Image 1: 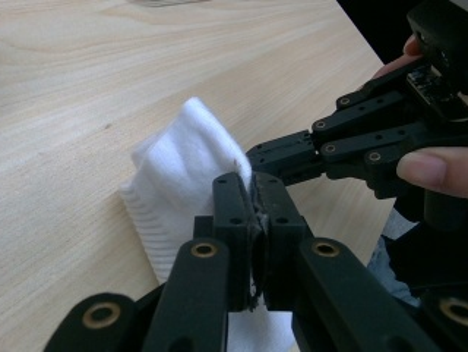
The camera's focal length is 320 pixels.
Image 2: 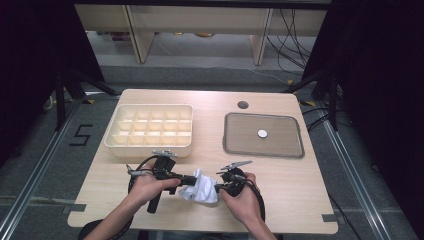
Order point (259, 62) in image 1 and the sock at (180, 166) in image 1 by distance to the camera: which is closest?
The sock at (180, 166) in image 1.
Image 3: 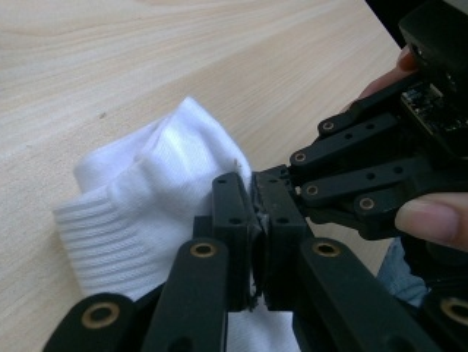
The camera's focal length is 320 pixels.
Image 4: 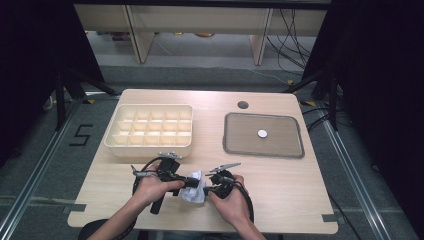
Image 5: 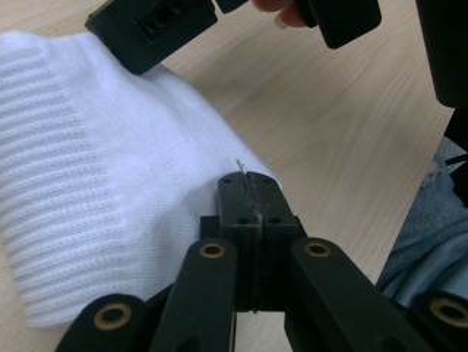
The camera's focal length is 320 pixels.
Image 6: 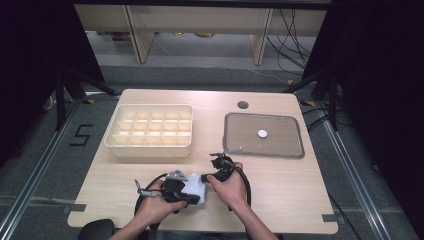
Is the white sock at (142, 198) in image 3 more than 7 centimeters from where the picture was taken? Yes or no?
Yes.
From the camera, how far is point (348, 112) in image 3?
Around 16 centimeters.
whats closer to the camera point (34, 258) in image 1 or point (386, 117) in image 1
Point (34, 258) in image 1.
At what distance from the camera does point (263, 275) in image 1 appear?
Around 8 centimeters.
